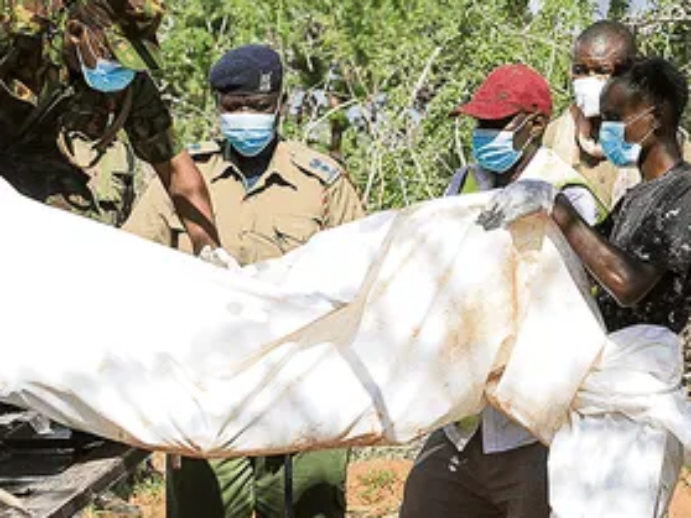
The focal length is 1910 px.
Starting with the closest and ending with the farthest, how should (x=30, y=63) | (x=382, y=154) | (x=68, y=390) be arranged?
(x=68, y=390), (x=30, y=63), (x=382, y=154)

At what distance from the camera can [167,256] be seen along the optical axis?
4.47 m

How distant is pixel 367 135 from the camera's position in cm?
1014

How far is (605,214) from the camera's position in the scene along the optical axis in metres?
4.86

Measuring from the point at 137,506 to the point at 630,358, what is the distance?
5.32m

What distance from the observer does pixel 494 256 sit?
4.38 meters

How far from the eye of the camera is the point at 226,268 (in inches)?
193

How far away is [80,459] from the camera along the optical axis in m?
5.00

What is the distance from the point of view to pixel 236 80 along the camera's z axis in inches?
213

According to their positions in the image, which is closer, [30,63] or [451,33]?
[30,63]

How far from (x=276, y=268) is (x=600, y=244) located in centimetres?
84

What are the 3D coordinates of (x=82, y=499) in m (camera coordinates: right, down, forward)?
(-0.61, 0.56, 4.48)

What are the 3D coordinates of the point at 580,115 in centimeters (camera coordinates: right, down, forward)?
(68, -41, 550)

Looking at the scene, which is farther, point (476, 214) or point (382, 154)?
point (382, 154)

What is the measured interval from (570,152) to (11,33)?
210cm

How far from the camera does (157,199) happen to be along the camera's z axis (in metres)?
5.50

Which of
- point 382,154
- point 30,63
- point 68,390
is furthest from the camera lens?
point 382,154

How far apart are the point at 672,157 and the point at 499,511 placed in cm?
114

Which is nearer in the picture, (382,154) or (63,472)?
(63,472)

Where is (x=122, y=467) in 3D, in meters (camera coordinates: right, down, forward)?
(-0.57, 0.53, 4.90)

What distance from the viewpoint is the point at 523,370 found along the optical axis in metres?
4.40

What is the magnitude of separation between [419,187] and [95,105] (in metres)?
4.62

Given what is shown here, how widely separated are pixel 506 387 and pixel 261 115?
54.8 inches
